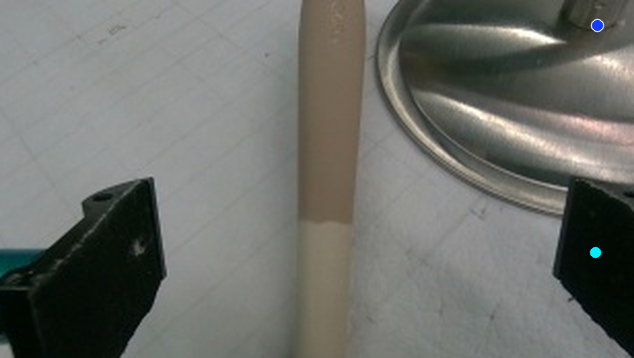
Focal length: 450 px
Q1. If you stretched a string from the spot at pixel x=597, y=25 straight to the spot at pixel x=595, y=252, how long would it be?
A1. About 4.6 inches

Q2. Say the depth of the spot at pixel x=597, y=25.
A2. About 6.2 inches

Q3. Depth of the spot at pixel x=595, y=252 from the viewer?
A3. About 3.0 inches

